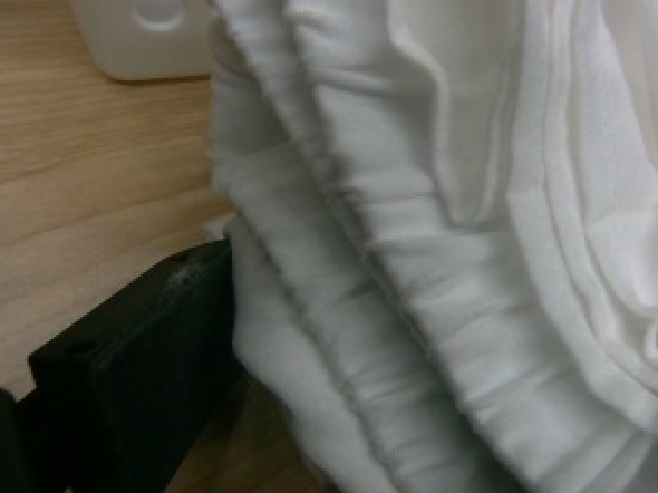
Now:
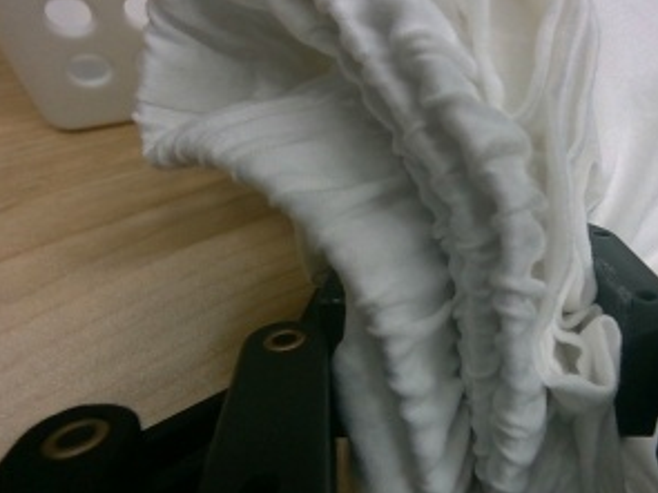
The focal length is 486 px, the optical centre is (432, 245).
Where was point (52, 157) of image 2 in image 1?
[102, 111]
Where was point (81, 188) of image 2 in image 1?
[134, 152]
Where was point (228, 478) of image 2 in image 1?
on the gripper
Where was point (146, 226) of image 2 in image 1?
[207, 204]
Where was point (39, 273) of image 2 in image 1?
[81, 251]
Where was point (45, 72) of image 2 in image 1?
[109, 7]
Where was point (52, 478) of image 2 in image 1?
on the gripper
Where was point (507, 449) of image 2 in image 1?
out of view
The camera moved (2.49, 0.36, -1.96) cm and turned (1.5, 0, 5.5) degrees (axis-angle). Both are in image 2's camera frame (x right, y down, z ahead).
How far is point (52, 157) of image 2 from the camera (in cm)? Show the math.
Match in image 1: (102, 111)
Lens distortion: small
Without the rotation = (102, 111) rotated by (-1.5, 0, -5.5) degrees = (93, 157)
Disparity in x = 93 − 52 = 41 px
Pixels from centre = 93 − 432 = -339 px
Depth = (focal length × move right − pixels from centre × move ahead) ÷ disparity = (486 × 2.49 − (-339) × (-1.96)) ÷ 41 = (1210.14 − 664.44) ÷ 41 = 545.7 ÷ 41 = 13.3 cm
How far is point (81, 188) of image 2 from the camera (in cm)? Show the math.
Match in image 1: (134, 152)
Lens distortion: small
Without the rotation = (134, 152) rotated by (-1.5, 0, -5.5) degrees = (128, 194)
Disparity in x = 128 − 81 = 47 px
Pixels from centre = 128 − 432 = -304 px
Depth = (focal length × move right − pixels from centre × move ahead) ÷ disparity = (486 × 2.49 − (-304) × (-1.96)) ÷ 47 = (1210.14 − 595.84) ÷ 47 = 614.3 ÷ 47 = 13.1 cm
